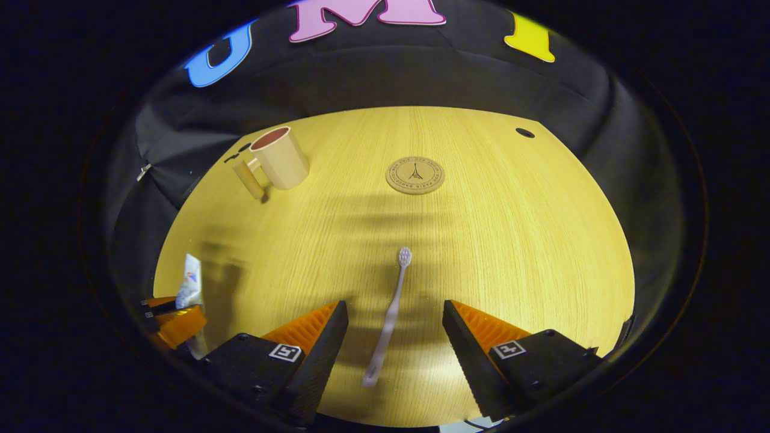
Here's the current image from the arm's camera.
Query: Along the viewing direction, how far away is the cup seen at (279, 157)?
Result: 25.4 cm.
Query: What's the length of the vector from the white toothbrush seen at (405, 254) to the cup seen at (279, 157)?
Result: About 24.8 cm, straight-line.
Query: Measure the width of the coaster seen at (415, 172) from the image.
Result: About 9.1 cm across.
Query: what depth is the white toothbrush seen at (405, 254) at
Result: Roughly 21.1 cm from the viewpoint.
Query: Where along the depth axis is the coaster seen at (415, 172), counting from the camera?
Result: It's 29.0 cm away.
